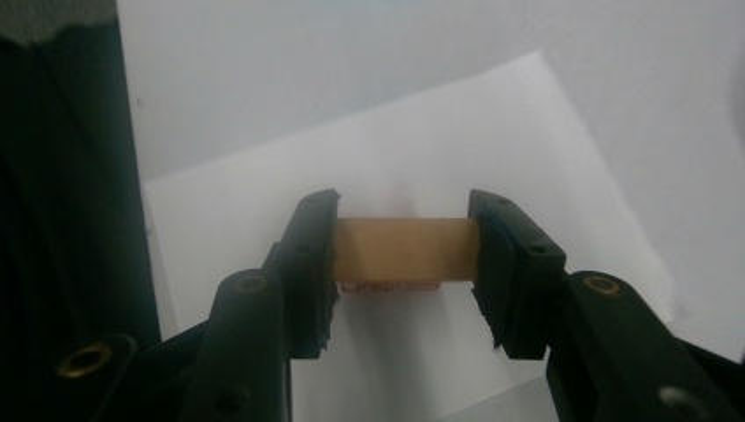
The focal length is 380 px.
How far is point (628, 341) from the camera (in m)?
0.06
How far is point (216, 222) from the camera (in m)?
0.13
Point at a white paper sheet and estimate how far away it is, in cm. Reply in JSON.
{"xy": [413, 132], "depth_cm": 13.6}
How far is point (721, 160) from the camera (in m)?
0.14
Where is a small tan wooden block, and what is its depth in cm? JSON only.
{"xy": [403, 248], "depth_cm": 9.0}
